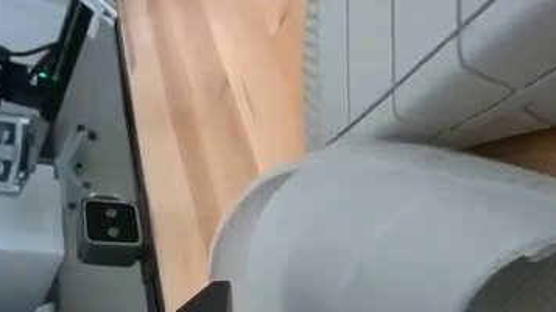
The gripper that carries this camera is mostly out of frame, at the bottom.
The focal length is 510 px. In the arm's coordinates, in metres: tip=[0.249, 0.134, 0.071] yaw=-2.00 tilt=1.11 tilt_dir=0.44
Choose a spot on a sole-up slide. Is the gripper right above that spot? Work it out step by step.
Sole-up slide: pixel (480, 16)
Where the gripper would land: (321, 300)
Gap right in the image ≈ 0.028 m
Gap up in the image ≈ 0.063 m
Image right, in the arm's axes = (cos(yaw), sin(yaw)) = (cos(-2.00), sin(-2.00)) = (-0.416, -0.909)
Image up, in the arm's axes = (-sin(yaw), cos(yaw)) = (0.909, -0.416)
Move = gap right × image right + gap up × image up = 0.028 × (-0.416, -0.909) + 0.063 × (0.909, -0.416) = (0.046, -0.052) m
Goal = tip + move = (0.249, 0.134) + (0.046, -0.052) = (0.295, 0.082) m
Distance to move = √(0.046² + (-0.052)²) = 0.069 m
Lined up (within 0.02 m)? 0.069 ≥ 0.02, so no
